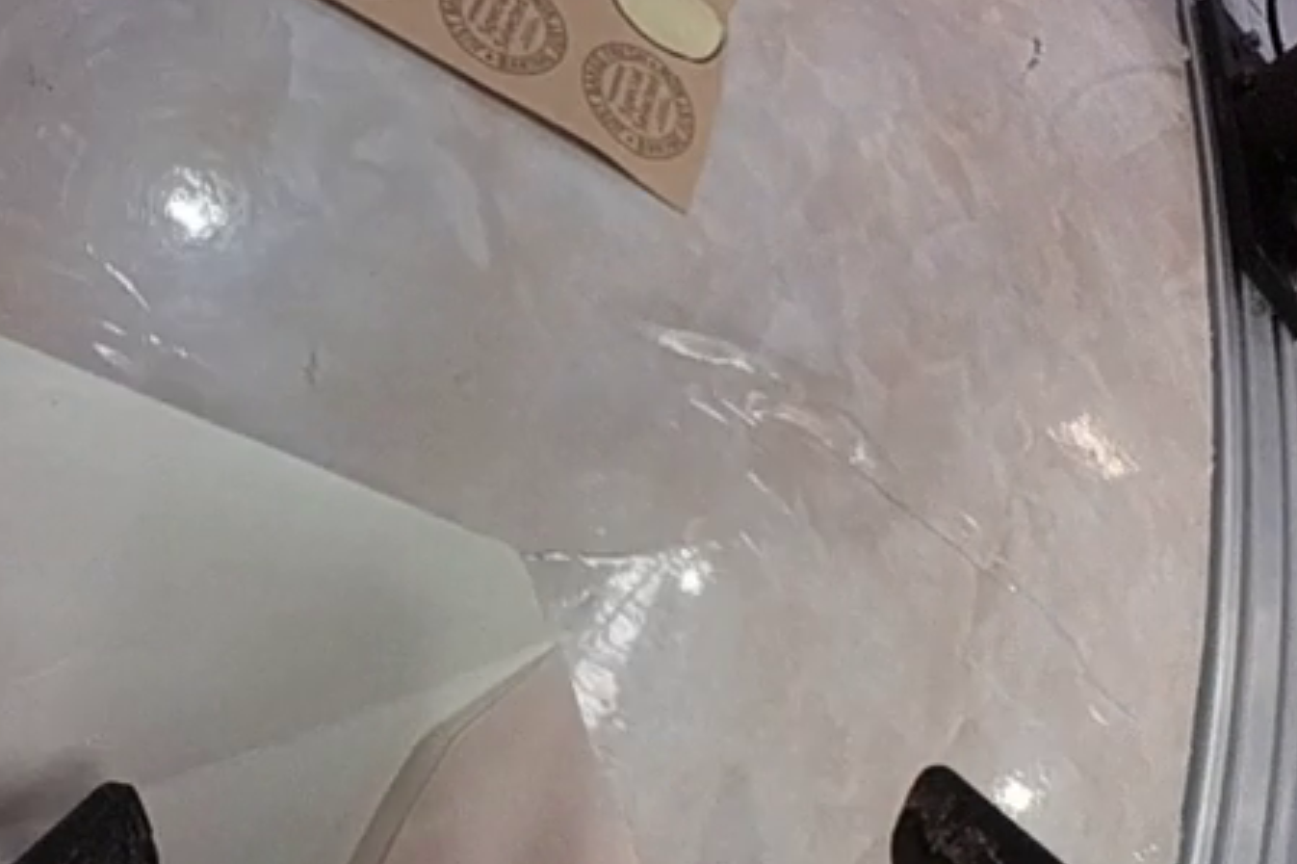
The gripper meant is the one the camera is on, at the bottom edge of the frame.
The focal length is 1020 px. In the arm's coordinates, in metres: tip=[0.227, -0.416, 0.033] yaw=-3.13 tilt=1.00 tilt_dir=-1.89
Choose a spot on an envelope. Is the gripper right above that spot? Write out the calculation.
Envelope: at (18, 590)
Where the gripper would land: (430, 832)
Gap right in the picture ≈ -0.052 m
Gap up in the picture ≈ 0.026 m
Picture right, in the arm's axes = (cos(yaw), sin(yaw)) = (cos(-3.13), sin(-3.13)) = (-1.000, -0.012)
Picture up, in the arm's axes = (-sin(yaw), cos(yaw)) = (0.012, -1.000)
Move = gap right × picture right + gap up × picture up = -0.052 × (-1.000, -0.012) + 0.026 × (0.012, -1.000) = (0.052, -0.025) m
Target = tip + move = (0.227, -0.416) + (0.052, -0.025) = (0.279, -0.441) m
Length of the move = √(0.052² + (-0.025)²) = 0.058 m
Lined up (within 0.02 m)? 0.058 ≥ 0.02, so no
